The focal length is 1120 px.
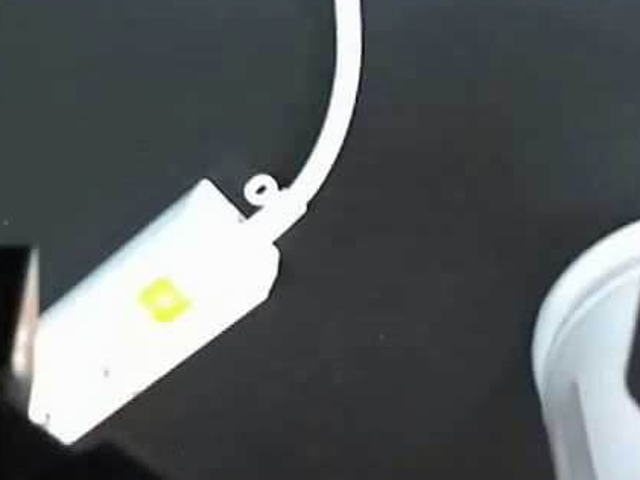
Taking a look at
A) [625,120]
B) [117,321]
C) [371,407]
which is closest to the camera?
[625,120]

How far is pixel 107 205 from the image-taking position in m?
0.497

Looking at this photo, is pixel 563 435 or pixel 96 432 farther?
pixel 96 432

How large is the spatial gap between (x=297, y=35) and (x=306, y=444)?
0.658 ft

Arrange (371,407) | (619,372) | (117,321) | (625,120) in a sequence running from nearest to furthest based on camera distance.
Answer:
(619,372) → (625,120) → (117,321) → (371,407)

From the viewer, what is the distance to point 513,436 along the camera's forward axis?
52.8cm

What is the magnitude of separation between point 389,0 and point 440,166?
0.239 feet

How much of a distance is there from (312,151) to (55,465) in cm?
38.5

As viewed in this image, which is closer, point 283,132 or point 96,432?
point 283,132

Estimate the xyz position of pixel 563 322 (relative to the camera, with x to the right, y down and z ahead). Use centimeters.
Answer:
(9.6, 3.3, 47.6)

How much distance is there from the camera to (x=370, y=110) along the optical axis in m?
0.465

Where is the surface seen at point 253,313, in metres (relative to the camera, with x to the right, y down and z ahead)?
(-0.031, 0.034, 0.515)

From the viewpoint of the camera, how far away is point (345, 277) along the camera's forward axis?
50.1 centimetres

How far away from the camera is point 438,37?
44.9cm

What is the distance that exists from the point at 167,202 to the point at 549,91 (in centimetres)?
16.6

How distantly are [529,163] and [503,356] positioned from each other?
0.301 ft

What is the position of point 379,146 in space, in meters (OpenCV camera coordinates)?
(0.023, -0.039, 0.472)

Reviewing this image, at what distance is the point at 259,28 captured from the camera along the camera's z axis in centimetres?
45.5

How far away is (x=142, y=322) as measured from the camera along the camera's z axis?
19.08 inches

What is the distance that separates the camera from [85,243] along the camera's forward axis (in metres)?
0.507

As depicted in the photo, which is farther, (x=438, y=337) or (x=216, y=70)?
(x=438, y=337)

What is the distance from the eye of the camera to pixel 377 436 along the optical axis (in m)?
0.536

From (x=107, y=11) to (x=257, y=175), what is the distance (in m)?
0.096
